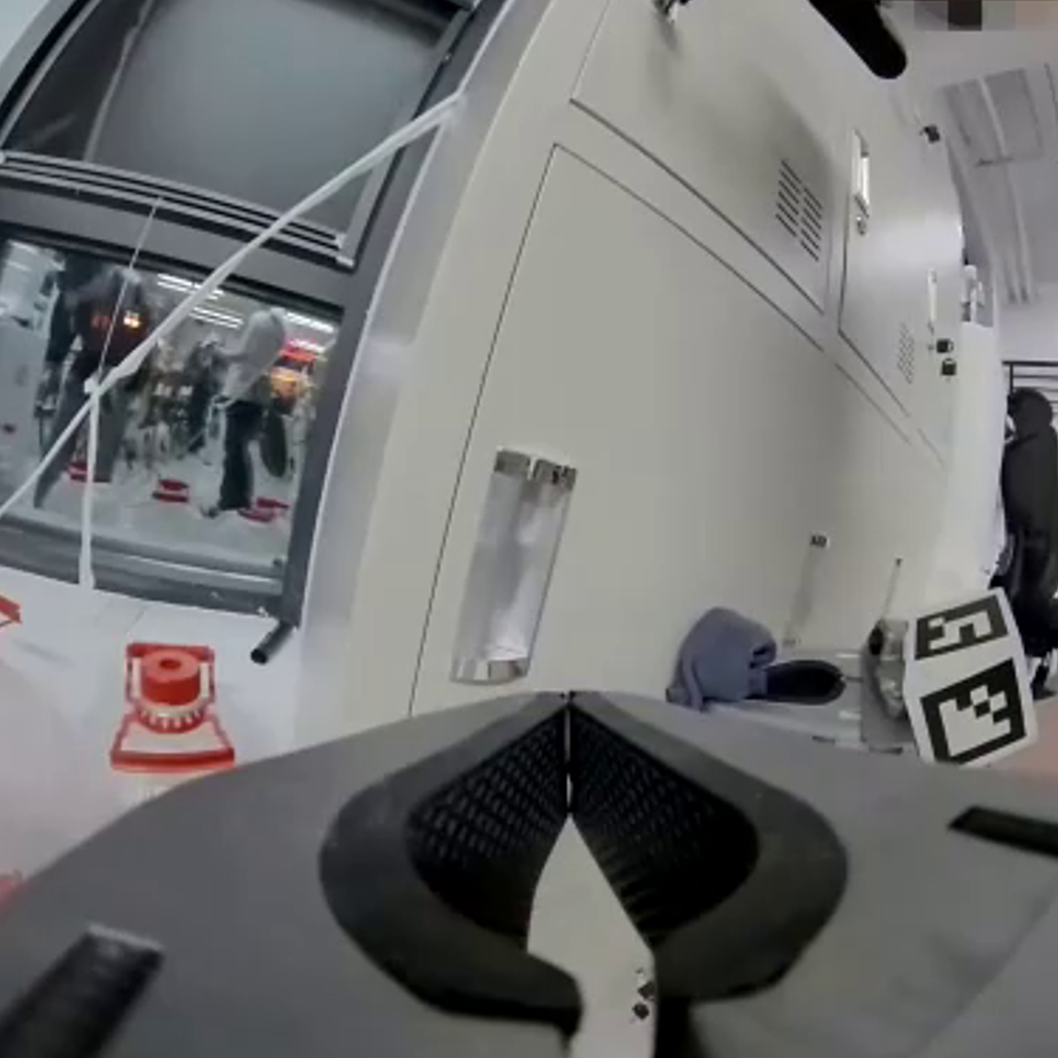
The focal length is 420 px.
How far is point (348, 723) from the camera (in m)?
0.150
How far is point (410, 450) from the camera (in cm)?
15.5
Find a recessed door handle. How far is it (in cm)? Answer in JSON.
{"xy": [506, 574], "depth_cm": 18.3}
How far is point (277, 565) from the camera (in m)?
0.753
